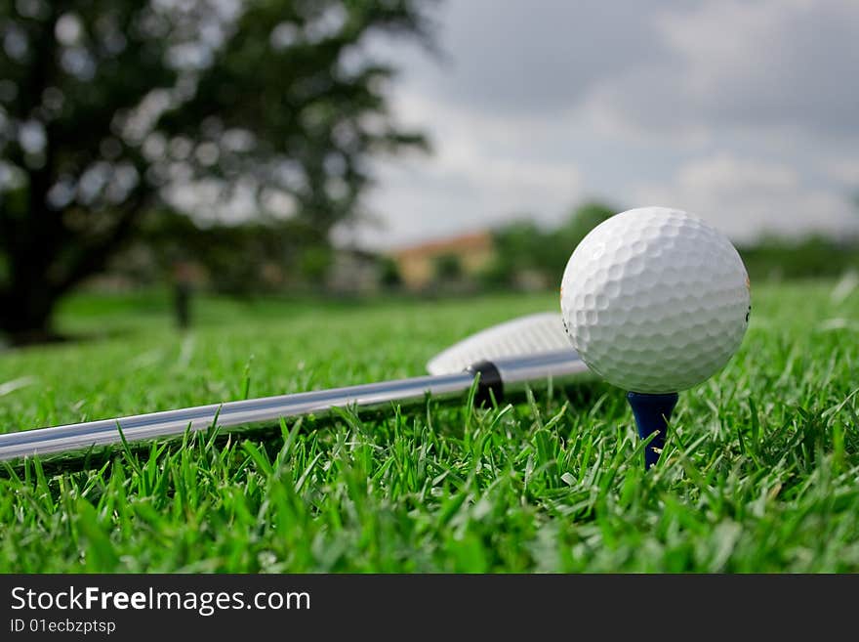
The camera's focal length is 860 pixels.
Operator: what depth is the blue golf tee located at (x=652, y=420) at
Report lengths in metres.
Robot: 0.218m
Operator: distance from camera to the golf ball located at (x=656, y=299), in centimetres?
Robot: 21.8cm
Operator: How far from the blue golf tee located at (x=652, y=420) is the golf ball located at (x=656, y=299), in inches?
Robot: 1.2in
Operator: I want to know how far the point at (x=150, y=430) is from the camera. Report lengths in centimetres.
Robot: 21.9cm
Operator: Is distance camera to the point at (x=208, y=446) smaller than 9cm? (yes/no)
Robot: no
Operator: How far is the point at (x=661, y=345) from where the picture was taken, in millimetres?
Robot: 218mm
